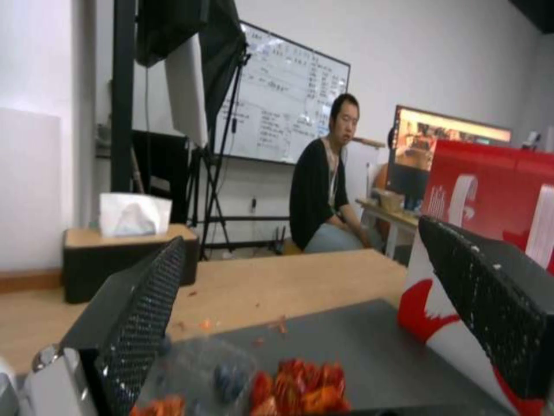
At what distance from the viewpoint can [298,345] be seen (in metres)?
0.470

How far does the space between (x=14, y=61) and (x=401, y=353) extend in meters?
0.748

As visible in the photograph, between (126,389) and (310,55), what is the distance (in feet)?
9.705

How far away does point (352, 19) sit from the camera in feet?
9.928

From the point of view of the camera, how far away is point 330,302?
0.615 meters

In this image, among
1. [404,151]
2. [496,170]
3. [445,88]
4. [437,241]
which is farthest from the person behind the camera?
[445,88]

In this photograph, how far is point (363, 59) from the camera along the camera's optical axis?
3186 mm

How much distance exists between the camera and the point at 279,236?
3.232 m

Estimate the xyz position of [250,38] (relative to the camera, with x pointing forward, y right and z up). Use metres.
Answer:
(2.424, -0.220, 1.121)

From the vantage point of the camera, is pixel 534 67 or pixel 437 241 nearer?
pixel 437 241

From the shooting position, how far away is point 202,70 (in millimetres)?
1106

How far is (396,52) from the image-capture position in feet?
11.208

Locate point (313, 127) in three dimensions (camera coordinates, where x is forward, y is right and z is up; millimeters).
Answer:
(2929, 390, 650)

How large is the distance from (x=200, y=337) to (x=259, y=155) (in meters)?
2.335

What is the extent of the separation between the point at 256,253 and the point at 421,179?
5.943 feet

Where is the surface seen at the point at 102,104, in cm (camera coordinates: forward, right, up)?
(213.2, -132.8, 61.1)

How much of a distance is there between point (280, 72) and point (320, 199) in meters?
1.154

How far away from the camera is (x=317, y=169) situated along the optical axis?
1943 mm

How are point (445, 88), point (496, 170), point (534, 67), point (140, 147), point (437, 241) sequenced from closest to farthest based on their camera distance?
point (437, 241) < point (496, 170) < point (140, 147) < point (445, 88) < point (534, 67)

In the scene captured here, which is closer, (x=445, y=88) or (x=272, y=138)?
(x=272, y=138)

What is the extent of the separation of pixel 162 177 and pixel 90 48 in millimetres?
1813

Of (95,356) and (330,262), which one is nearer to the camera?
(95,356)

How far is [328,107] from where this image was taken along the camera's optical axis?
2976 millimetres
